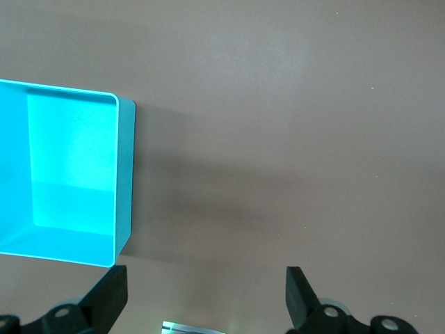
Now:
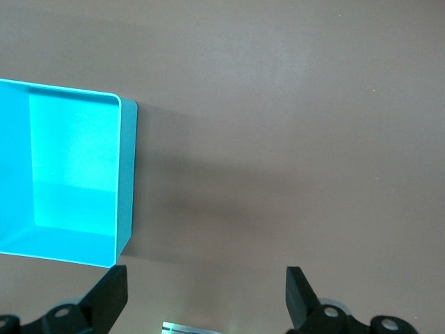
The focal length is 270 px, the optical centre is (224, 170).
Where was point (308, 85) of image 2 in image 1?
[306, 84]
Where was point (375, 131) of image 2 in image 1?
[374, 129]
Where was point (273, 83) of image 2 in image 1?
[271, 82]
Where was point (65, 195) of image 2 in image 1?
[64, 195]
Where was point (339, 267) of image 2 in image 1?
[339, 265]
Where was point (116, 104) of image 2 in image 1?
[114, 104]
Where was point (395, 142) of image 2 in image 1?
[394, 139]
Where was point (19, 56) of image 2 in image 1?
[16, 56]
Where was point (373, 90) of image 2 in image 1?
[372, 87]
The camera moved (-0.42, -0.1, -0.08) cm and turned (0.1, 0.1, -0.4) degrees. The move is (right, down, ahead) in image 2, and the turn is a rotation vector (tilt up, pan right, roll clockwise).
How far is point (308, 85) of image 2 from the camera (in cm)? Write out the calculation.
Same point in image 1: (306, 84)
Lens distortion: small
With the camera's turn undone = (306, 84) rotated by (-0.1, -0.1, 0.4) degrees = (306, 85)
Disparity in x = 306 - 308 = -2 px, too small to triangulate
Estimated depth ≈ 51.3 cm
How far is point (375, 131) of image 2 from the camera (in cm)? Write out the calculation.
Same point in image 1: (374, 129)
Lens distortion: small
With the camera's turn undone = (374, 129) rotated by (-0.1, -0.1, 0.4) degrees = (374, 131)
Disparity in x = 374 - 375 = -1 px, too small to triangulate
Estimated depth ≈ 52.8 cm
